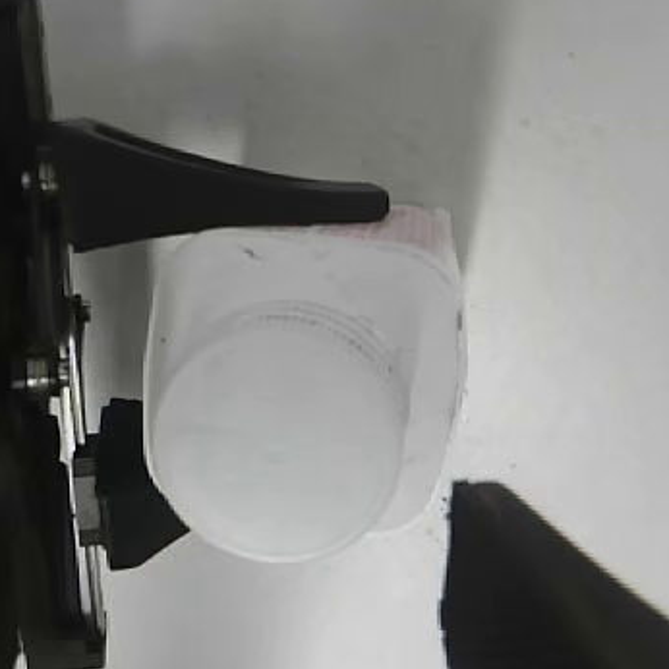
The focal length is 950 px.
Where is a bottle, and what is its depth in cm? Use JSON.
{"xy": [430, 343], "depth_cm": 16.2}
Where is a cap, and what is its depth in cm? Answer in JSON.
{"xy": [277, 422], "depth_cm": 14.2}
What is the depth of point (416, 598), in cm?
28.9
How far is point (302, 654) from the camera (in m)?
0.30
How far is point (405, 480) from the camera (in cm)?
16.4
